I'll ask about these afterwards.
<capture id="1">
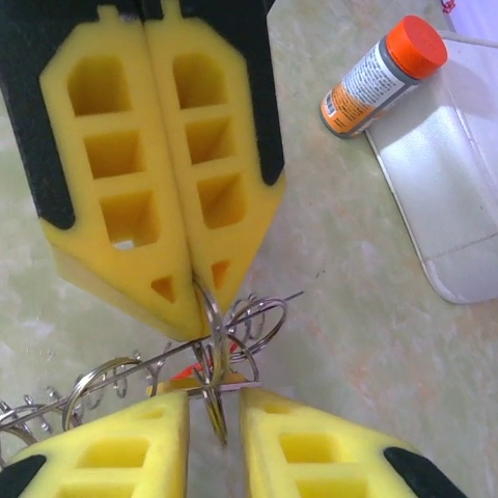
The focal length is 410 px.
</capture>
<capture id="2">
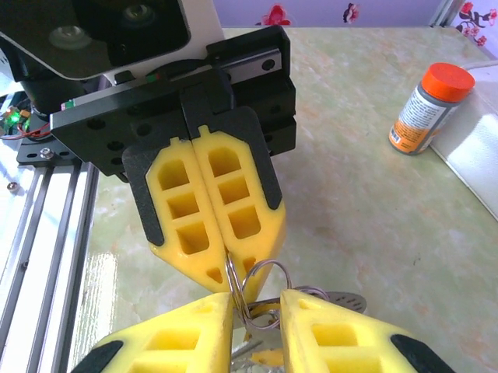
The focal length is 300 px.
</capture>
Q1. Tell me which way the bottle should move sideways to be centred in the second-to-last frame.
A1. left

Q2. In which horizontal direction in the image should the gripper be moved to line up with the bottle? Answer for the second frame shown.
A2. right

